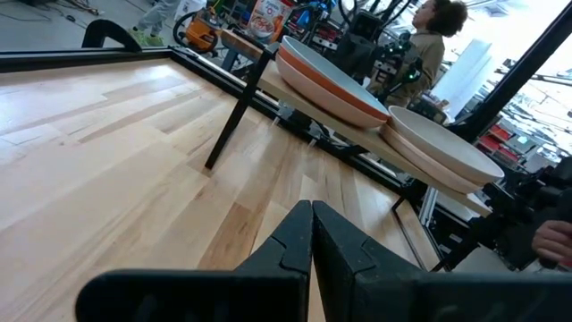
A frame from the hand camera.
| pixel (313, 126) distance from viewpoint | 30.6 in |
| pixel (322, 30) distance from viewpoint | 22.1 in |
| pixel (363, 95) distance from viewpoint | 18.5 in |
